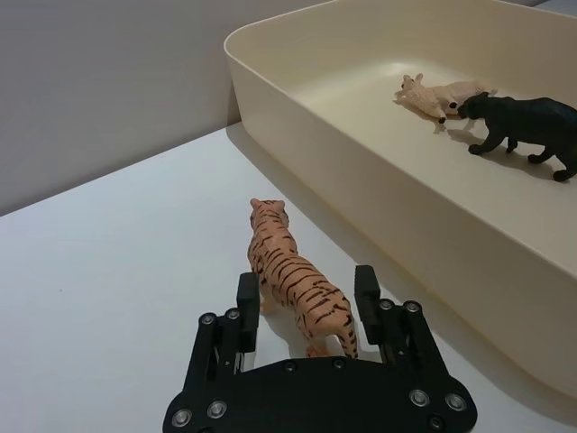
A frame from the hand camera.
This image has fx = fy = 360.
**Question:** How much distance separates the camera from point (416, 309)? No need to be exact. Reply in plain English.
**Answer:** Point (416, 309) has a depth from the camera of 0.15 meters.

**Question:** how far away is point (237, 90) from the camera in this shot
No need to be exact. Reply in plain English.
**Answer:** The distance between the lens and point (237, 90) is 0.28 meters.

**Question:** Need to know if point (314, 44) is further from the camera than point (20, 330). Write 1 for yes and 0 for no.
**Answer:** 1

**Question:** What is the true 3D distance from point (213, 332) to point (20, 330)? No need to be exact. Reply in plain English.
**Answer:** Measured in 3D, the distance from point (213, 332) to point (20, 330) is 0.12 meters.

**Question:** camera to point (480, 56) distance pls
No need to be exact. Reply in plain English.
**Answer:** From the lens, point (480, 56) is about 0.33 meters away.

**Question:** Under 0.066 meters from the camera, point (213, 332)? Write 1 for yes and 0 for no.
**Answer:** 0

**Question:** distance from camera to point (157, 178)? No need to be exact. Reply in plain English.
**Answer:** Point (157, 178) has a depth from the camera of 0.28 meters.

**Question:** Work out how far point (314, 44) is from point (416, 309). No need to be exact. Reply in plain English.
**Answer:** The straight-line distance between point (314, 44) and point (416, 309) is 0.26 meters.

